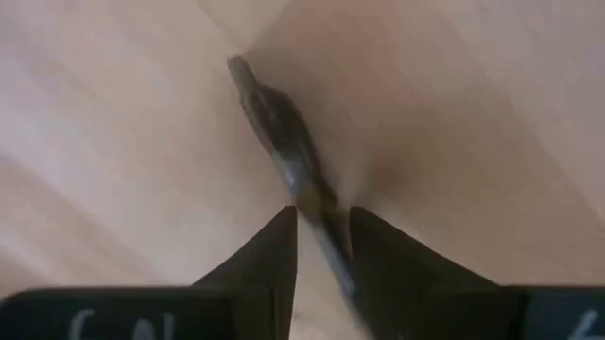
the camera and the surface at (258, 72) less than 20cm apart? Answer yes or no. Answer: yes
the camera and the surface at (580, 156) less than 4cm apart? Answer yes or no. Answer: no
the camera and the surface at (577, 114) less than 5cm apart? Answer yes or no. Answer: no
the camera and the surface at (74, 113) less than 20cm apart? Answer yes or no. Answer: yes
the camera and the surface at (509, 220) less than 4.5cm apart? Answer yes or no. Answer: no
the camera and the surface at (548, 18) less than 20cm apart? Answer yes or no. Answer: yes
